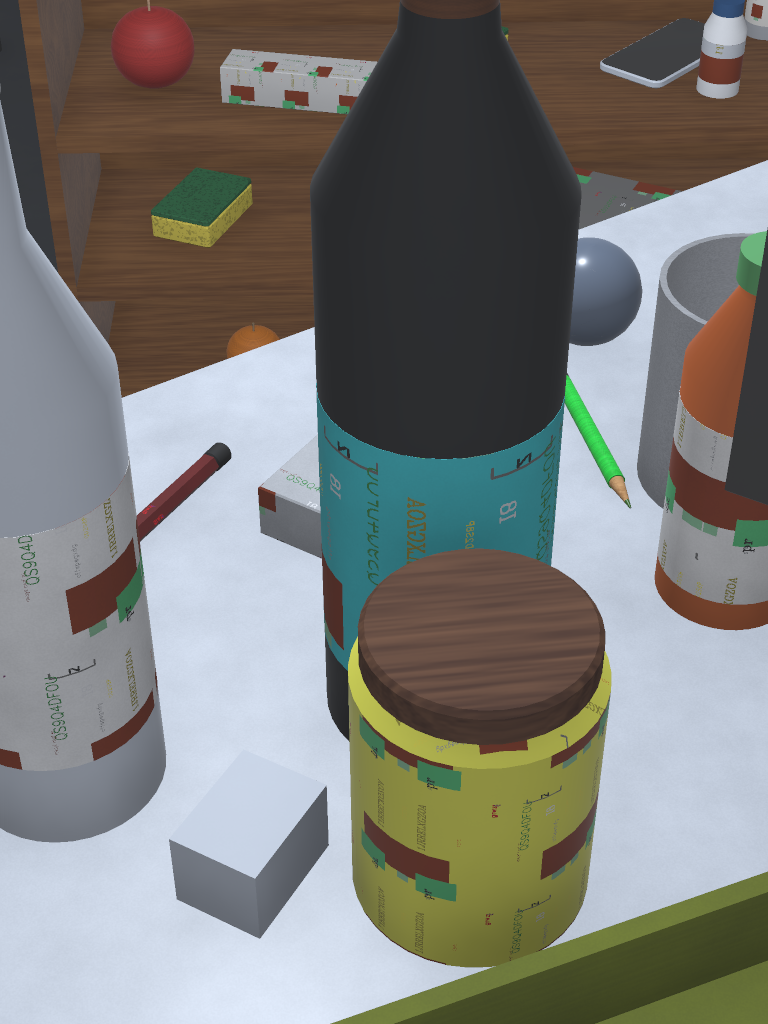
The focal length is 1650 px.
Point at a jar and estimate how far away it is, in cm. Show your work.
Location: (476, 754)
Endpoints: (350, 758), (602, 758)
Apparent span = 602 - 350 = 252 px
True span: about 8.3 cm
Distance from the camera = focal length * true span / apparent span = 1650 * 8.3 / 252 = 54.3 cm
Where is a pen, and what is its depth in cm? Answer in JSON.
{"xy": [595, 442], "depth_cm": 80.1}
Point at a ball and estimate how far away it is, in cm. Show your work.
Location: (603, 292)
Endpoints: (603, 343), (611, 243)
Apparent span = sqrt((611 - 603)^2 + (343 - 243)^2) = 100 px
True span: about 5.1 cm
Distance from the camera = focal length * true span / apparent span = 1650 * 5.1 / 100 = 84.2 cm
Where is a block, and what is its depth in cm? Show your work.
Location: (250, 843)
Endpoints: (199, 909), (299, 773)
Apparent span = sqrt((299 - 199)^2 + (909 - 773)^2) = 169 px
True span: about 6.0 cm
Distance from the camera = focal length * true span / apparent span = 1650 * 6.0 / 169 = 58.6 cm
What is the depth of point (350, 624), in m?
0.617
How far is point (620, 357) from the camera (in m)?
0.872
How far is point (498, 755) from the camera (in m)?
0.506
